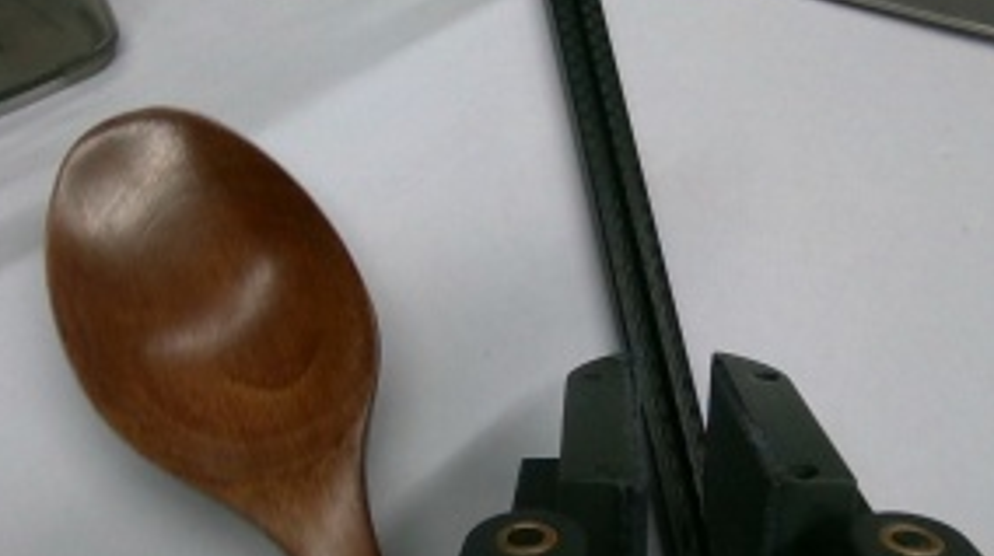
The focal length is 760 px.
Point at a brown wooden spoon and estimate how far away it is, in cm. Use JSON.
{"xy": [215, 333], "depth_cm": 11.3}
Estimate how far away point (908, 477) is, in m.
0.13
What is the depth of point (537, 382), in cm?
13.2
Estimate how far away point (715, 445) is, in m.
0.09
